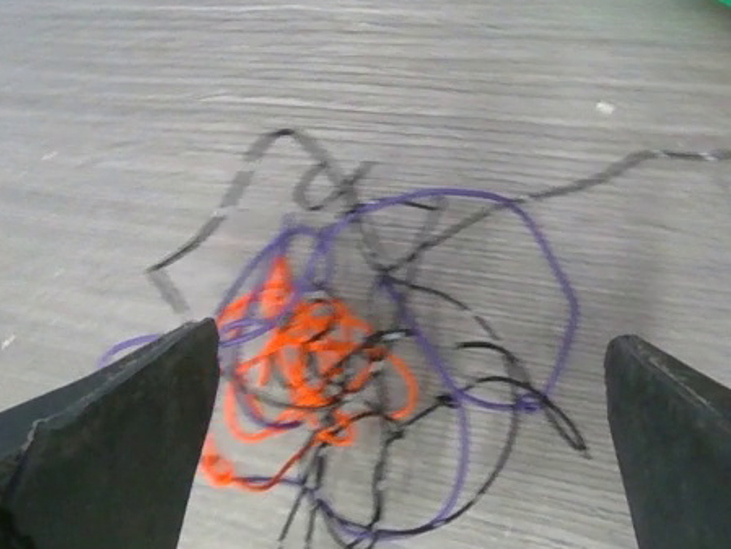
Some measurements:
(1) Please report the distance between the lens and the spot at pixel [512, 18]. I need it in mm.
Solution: 234 millimeters.
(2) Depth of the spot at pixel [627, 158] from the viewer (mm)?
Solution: Its depth is about 218 millimeters.
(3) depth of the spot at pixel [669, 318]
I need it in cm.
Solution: Somewhere near 21.1 centimeters.
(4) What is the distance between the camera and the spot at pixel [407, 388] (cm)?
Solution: 23.8 centimeters from the camera.
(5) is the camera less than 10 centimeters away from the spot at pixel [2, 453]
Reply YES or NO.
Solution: YES
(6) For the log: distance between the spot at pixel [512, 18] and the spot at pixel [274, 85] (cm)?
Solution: Estimated: 9.0 centimeters.
